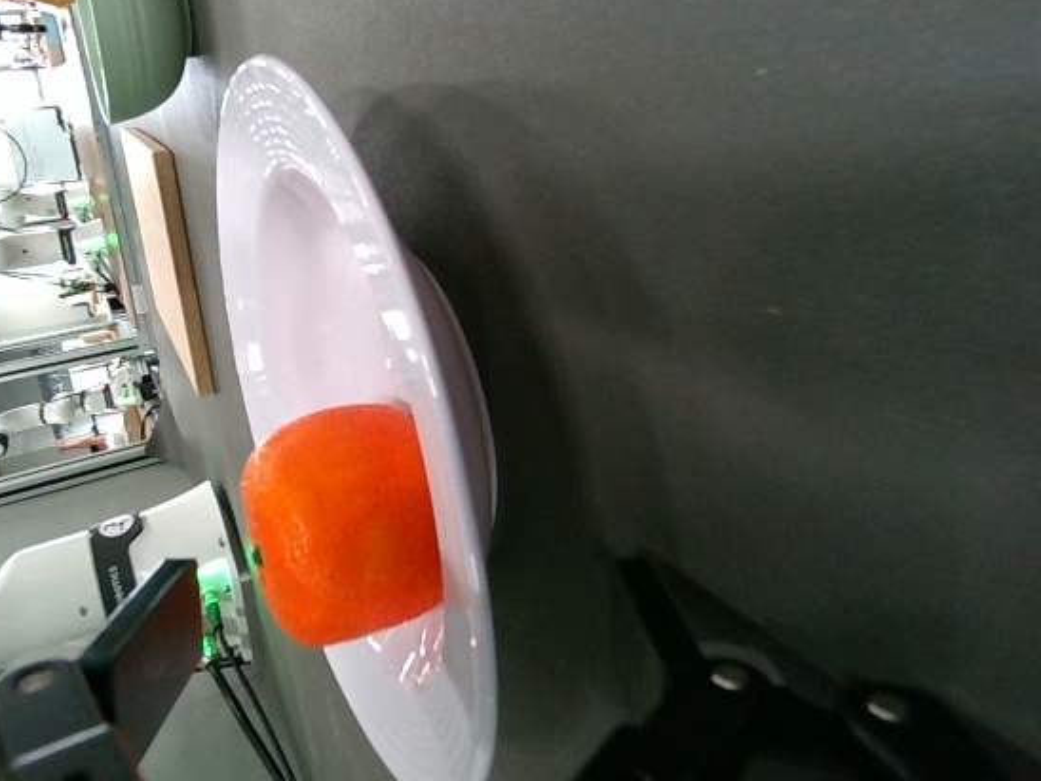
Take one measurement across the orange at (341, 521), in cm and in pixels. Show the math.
True span ~ 6.0 cm
Edges: (318, 411), (366, 636)
Apparent span = sqrt((366 - 318)**2 + (636 - 411)**2) = 230 px
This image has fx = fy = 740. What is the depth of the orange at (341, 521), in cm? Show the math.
Distance from the camera = focal length * true span / apparent span = 740 * 6.0 / 230 = 19.3 cm
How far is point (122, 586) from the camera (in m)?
0.783
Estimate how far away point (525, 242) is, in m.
0.163
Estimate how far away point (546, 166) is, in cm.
15.0
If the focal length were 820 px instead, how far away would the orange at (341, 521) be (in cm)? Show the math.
Distance from the camera = focal length * true span / apparent span = 820 * 6.0 / 230 = 21.4 cm
